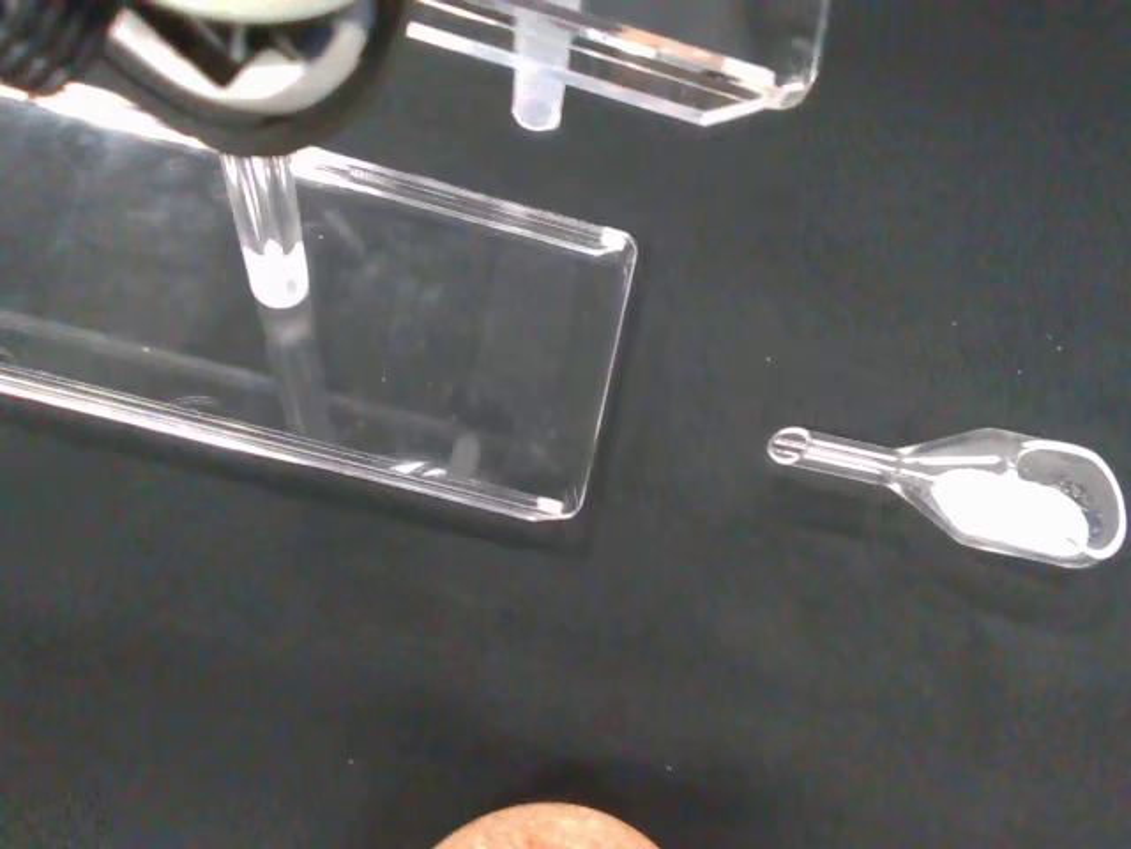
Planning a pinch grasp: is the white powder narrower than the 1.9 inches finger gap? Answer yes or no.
Yes
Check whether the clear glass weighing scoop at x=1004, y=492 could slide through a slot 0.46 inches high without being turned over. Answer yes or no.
No
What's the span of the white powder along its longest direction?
~1.9 inches
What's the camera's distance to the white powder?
~12.5 inches
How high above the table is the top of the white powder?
~0.6 inches
